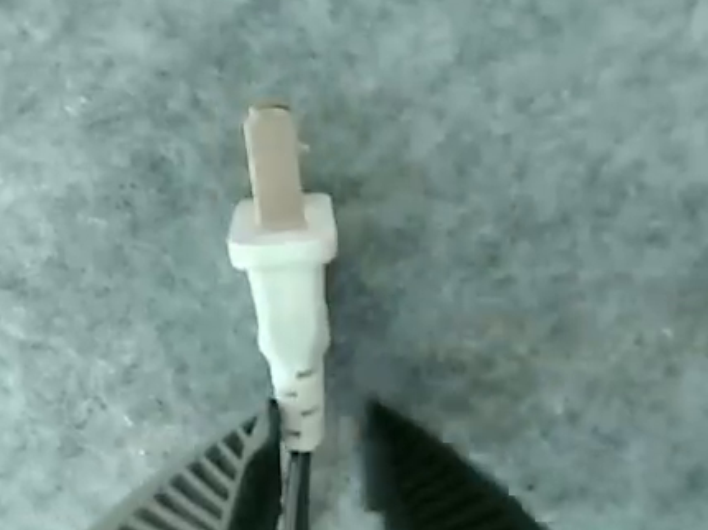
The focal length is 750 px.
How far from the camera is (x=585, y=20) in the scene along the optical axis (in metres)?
0.10

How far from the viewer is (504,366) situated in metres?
0.12

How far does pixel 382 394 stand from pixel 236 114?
51 mm

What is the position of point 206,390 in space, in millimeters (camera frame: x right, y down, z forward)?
(-25, 21, 125)

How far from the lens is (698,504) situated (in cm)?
12.8

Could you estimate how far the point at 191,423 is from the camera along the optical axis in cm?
12.7

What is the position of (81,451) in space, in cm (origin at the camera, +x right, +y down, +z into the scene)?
(-4.8, 3.3, 13.0)

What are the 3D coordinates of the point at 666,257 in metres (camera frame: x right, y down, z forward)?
(0.047, -0.001, 0.115)

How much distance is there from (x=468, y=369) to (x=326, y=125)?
0.04 metres

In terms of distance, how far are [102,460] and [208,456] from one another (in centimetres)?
3.2

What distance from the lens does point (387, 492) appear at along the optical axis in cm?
10.7

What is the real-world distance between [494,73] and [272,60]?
0.103ft

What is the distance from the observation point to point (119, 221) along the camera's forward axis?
117 millimetres

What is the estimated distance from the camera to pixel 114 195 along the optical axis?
0.378 feet

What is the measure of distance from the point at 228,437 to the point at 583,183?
65 millimetres

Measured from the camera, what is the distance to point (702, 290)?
0.382 feet

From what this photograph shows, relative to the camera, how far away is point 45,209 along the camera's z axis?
116 mm

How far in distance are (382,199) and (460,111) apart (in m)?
0.02
